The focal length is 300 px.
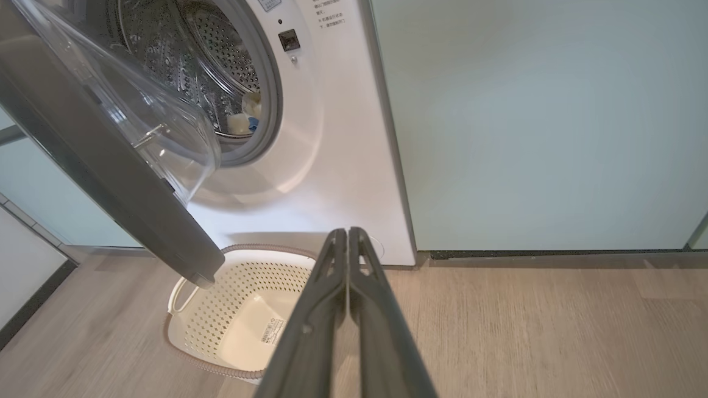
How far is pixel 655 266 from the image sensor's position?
20.19 inches

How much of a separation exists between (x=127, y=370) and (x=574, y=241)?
3.065 feet

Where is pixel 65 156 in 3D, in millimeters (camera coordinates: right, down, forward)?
(-185, -27, 181)

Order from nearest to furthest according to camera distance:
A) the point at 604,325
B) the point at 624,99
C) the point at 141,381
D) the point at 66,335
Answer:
the point at 624,99
the point at 604,325
the point at 141,381
the point at 66,335

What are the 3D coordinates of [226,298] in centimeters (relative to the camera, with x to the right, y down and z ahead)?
(-27.7, 21.6, 63.5)

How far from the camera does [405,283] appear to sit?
0.61 m

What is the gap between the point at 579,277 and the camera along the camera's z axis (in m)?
0.54

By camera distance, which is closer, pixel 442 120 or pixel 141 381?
pixel 442 120

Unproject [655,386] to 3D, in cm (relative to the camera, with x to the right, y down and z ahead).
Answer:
(41.7, 25.9, 39.1)

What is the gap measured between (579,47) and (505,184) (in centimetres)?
18.6

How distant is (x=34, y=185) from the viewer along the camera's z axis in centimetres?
72.8

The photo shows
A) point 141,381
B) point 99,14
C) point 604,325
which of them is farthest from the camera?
point 141,381

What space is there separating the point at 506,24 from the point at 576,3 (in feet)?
0.20

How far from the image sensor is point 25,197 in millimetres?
796

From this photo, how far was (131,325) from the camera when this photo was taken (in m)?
0.73

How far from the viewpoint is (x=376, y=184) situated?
0.47m

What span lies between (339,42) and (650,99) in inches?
13.37

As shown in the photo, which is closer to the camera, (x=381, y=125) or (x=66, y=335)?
(x=381, y=125)

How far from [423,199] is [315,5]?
0.30 metres

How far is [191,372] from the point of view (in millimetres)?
593

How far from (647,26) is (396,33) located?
0.765ft

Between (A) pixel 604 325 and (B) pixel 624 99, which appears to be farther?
(A) pixel 604 325

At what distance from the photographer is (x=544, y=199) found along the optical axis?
42.3 cm
